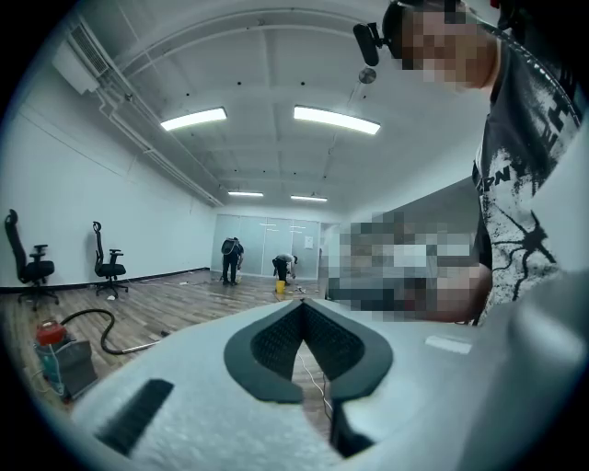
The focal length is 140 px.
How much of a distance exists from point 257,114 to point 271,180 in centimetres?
233.7

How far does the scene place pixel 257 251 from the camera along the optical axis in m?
5.050

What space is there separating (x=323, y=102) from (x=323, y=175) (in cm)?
247.9

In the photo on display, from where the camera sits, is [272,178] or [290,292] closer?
[290,292]

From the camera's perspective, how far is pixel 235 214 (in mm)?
5189

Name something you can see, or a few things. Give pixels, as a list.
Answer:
- vacuum cleaner [60, 354]
- hose [112, 317]

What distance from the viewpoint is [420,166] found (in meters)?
1.872

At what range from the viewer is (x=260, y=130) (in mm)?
2718

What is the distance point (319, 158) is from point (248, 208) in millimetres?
3232

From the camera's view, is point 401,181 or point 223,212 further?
point 223,212

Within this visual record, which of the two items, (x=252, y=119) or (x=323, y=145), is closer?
(x=252, y=119)

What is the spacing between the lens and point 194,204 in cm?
400.4

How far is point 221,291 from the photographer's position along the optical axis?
275.1 cm

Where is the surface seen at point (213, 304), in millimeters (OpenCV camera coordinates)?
(-1475, 1272, 2045)

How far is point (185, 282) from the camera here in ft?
9.016

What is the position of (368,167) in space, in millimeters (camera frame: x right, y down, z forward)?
(2058, -1848, 3630)

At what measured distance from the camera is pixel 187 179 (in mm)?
2965

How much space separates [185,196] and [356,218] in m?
5.479
